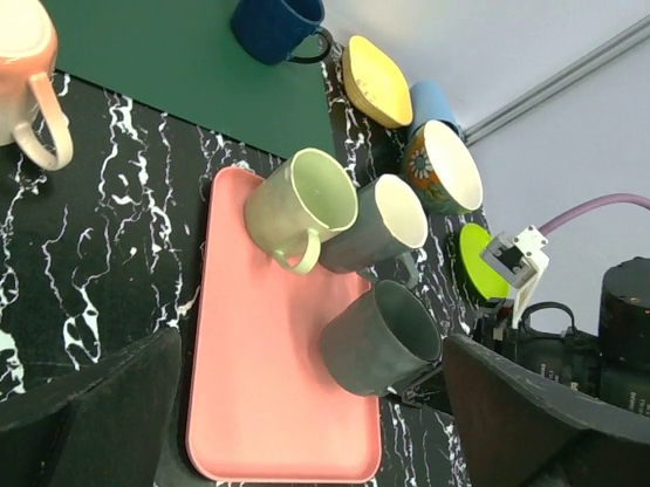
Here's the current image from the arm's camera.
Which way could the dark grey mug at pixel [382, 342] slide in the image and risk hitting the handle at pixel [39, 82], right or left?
Left.
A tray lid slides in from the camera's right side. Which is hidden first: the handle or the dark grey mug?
The dark grey mug.
